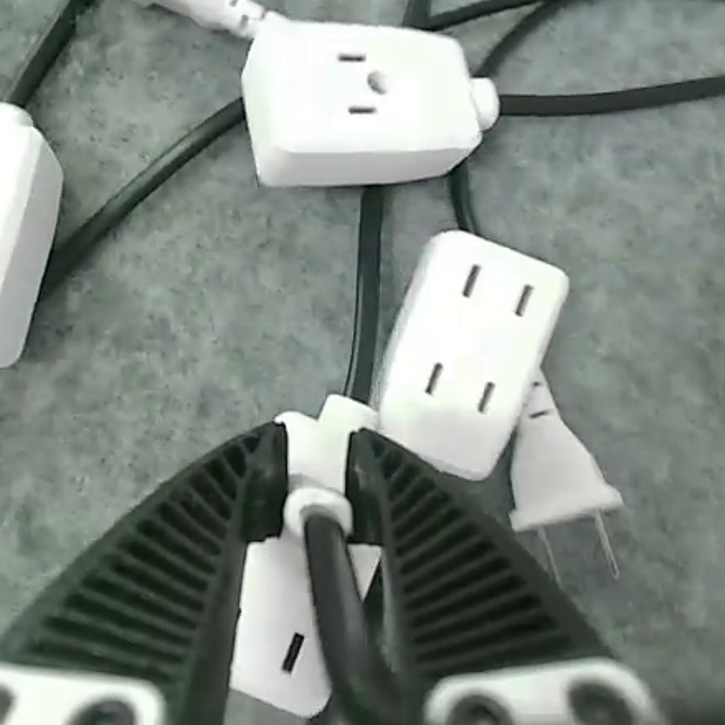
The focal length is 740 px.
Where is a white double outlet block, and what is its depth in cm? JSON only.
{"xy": [471, 347], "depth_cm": 15.7}
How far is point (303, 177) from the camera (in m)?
0.17
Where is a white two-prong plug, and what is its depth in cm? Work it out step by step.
Pixel: (559, 486)
Opposite edges: (510, 517), (595, 462)
Span in pixels = sqrt((595 - 510)**2 + (517 - 462)**2) = 101 px
True span ~ 2.2 cm
Depth = focal length * true span / span in pixels = 740 * 2.2 / 101 = 16.1 cm
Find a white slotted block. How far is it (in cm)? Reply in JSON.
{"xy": [288, 651], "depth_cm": 14.1}
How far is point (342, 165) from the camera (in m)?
0.17
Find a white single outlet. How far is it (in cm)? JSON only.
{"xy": [360, 103], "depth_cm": 16.2}
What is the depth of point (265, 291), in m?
0.18
